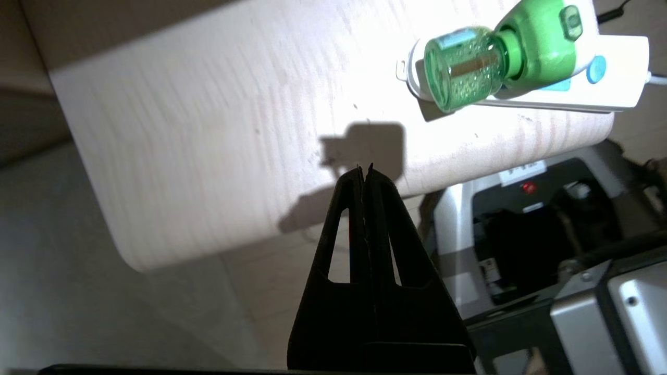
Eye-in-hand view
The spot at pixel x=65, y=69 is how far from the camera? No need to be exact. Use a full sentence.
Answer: The spot at pixel x=65, y=69 is at a depth of 13 inches.
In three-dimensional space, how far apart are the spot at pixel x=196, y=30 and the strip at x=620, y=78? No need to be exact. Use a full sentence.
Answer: The actual distance between the spot at pixel x=196, y=30 and the strip at x=620, y=78 is close to 14 inches.
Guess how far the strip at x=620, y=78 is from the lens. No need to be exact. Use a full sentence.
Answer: The camera is separated from the strip at x=620, y=78 by 10 inches.
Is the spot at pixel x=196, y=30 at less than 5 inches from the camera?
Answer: No.
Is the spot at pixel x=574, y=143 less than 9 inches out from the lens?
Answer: No.
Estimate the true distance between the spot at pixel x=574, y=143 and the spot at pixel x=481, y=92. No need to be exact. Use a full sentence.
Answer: From the spot at pixel x=574, y=143 to the spot at pixel x=481, y=92 it is 6 inches.
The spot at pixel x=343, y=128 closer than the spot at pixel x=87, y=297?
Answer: Yes.
